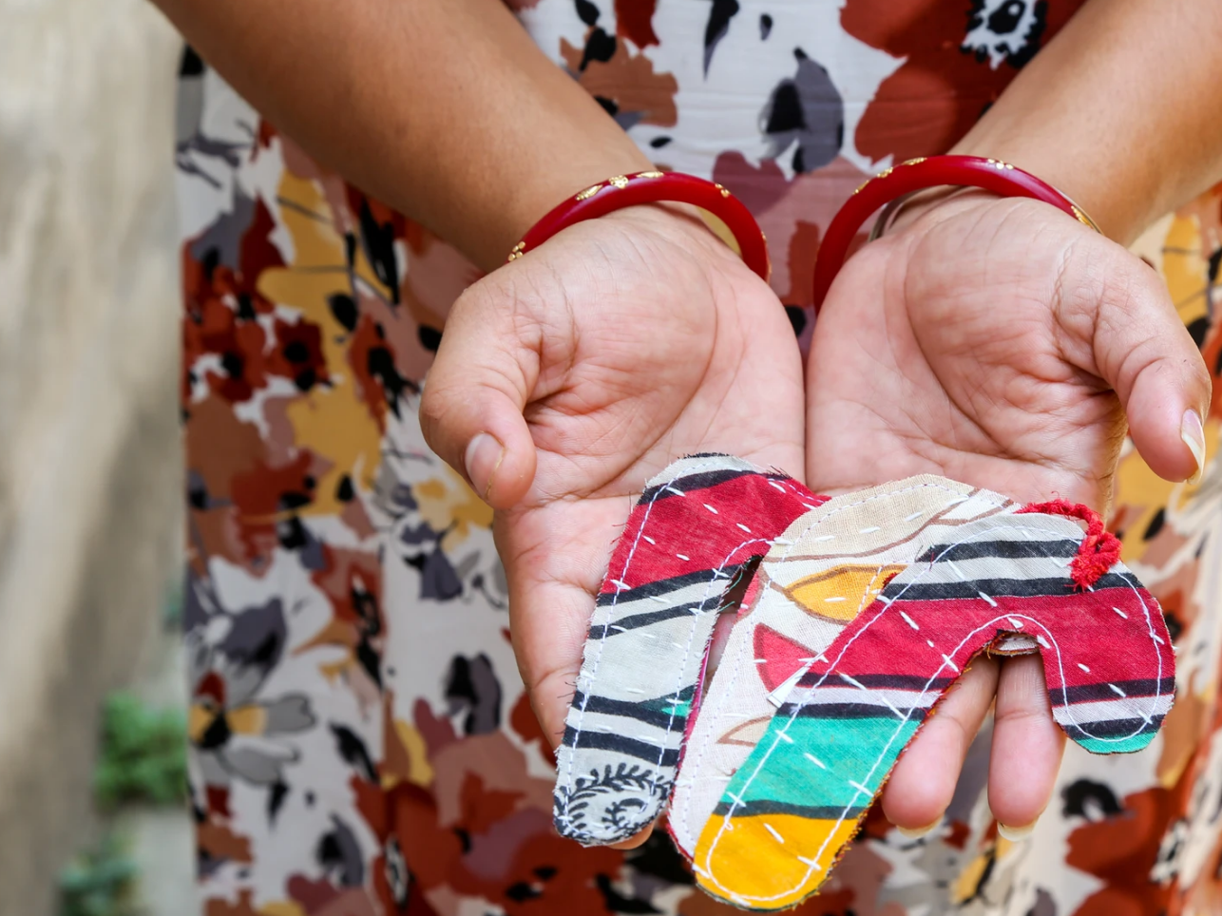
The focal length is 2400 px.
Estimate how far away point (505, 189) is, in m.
0.56
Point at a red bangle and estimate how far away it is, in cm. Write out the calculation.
Location: (918, 181)
Edge pixels: (827, 230), (1031, 174)
Apparent size = √((1031 - 827)² + (230 - 174)²) = 212 px
Real size ≈ 5.0 cm
Depth = focal length × real size / apparent size = 2400 × 5.0 / 212 = 56.6 cm
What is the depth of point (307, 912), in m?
0.75
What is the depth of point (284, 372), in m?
0.67
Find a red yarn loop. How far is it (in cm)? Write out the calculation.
Location: (1090, 544)
Edge pixels: (1053, 499), (1107, 571)
Apparent size = √((1107 - 1053)² + (571 - 499)²) = 90 px
Real size ≈ 2.0 cm
Depth = focal length × real size / apparent size = 2400 × 2.0 / 90 = 53.3 cm
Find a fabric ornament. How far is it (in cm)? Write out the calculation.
Location: (913, 674)
Edge pixels: (694, 850), (1121, 564)
Apparent size = √((1121 - 694)² + (850 - 564)²) = 514 px
Real size ≈ 11.4 cm
Depth = focal length × real size / apparent size = 2400 × 11.4 / 514 = 53.2 cm
